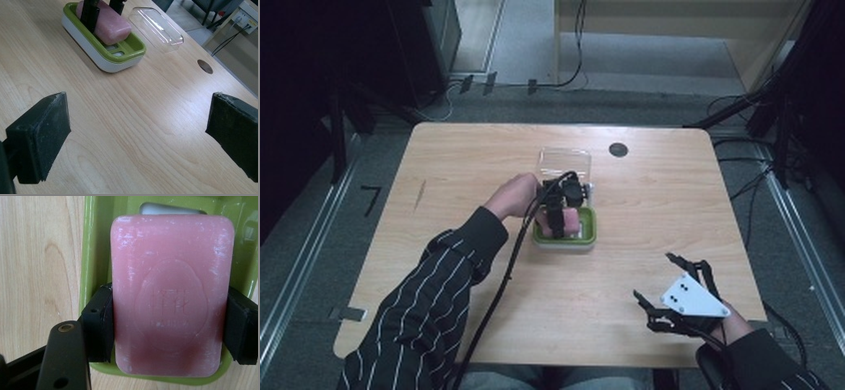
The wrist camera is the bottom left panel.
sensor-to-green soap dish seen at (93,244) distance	3.5 inches
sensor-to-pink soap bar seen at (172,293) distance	2.7 inches
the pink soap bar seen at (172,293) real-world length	2.6 inches
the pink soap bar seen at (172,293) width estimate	1.8 inches
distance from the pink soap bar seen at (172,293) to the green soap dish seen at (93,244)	2.0 inches
